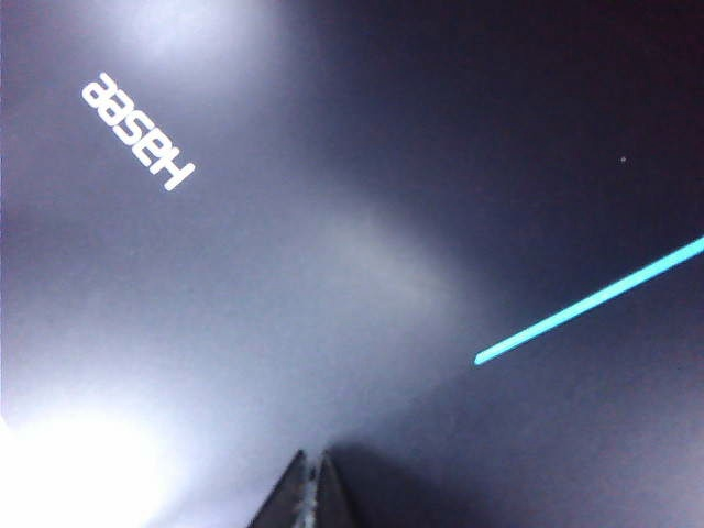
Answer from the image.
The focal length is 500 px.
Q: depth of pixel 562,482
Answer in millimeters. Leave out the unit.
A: 80
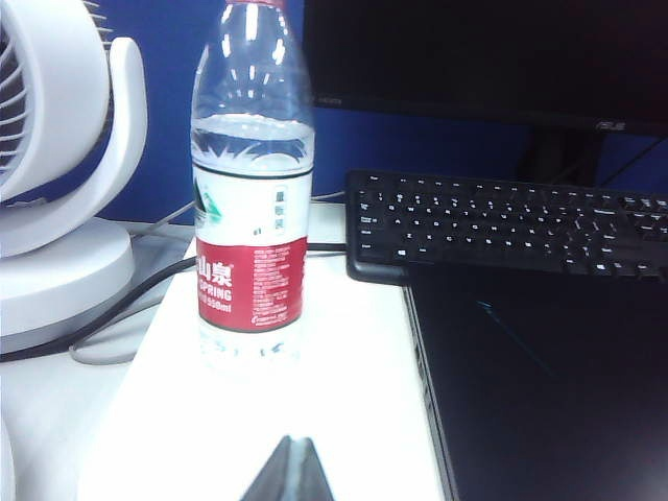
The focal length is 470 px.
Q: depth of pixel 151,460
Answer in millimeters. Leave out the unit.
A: 222
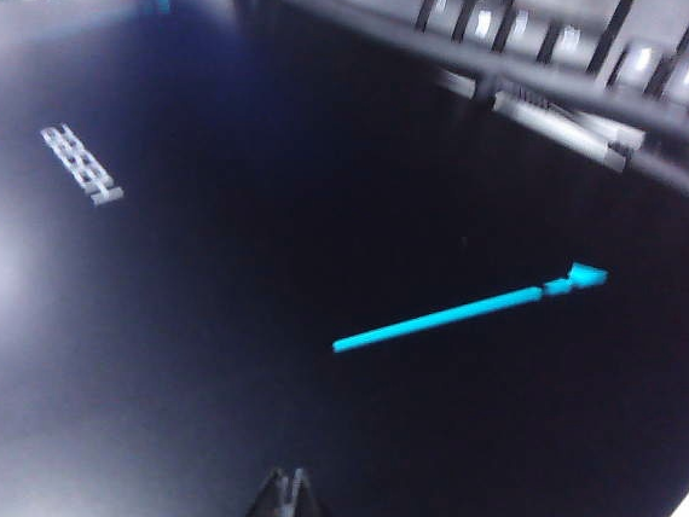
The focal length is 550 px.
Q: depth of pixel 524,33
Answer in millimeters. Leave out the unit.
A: 255
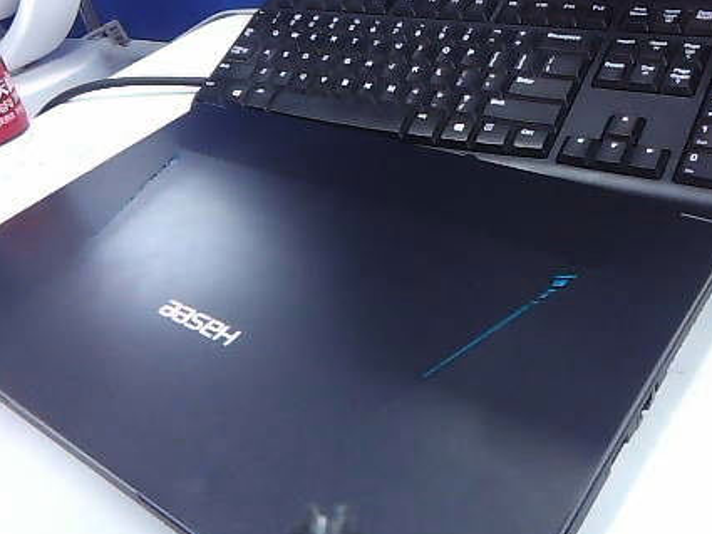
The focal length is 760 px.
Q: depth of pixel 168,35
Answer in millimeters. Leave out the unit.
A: 889
